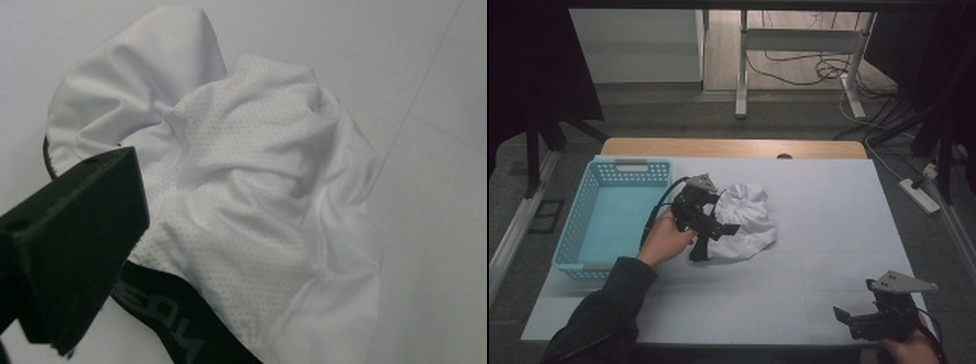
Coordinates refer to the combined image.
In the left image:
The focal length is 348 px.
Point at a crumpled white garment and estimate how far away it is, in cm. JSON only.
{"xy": [254, 198], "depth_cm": 14.8}
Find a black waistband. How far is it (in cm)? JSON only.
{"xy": [180, 342], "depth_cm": 14.3}
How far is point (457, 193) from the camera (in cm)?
24.0
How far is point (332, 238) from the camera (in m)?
0.18
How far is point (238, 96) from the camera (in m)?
0.16
